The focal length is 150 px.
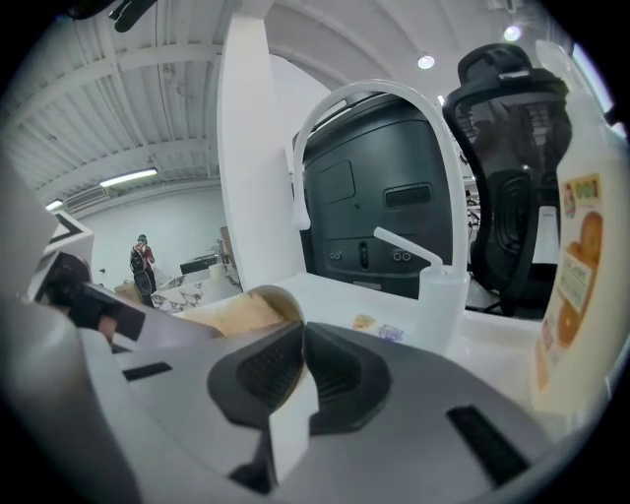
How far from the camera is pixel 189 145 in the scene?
72.74 inches

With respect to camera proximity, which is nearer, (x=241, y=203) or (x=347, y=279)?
(x=241, y=203)

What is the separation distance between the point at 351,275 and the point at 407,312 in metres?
0.283

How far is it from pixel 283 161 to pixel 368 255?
0.468 m

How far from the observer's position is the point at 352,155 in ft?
1.331

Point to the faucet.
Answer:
(297, 188)

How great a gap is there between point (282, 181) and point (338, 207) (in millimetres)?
232

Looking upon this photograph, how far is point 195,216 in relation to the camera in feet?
10.036

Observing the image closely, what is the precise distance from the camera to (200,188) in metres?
3.072

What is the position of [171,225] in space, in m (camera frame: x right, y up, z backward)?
(-3.233, 0.605, -2.759)

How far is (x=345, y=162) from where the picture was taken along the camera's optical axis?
1.414 feet

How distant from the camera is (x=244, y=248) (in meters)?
0.460

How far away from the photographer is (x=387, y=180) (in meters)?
0.359

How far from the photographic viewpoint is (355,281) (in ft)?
1.619

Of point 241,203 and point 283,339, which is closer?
point 283,339

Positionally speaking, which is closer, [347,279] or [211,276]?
[347,279]

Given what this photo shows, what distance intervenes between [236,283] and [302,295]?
0.483 metres

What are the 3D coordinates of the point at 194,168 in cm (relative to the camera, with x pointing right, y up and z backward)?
(-250.8, 181.8, -254.5)

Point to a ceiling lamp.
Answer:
(425,62)
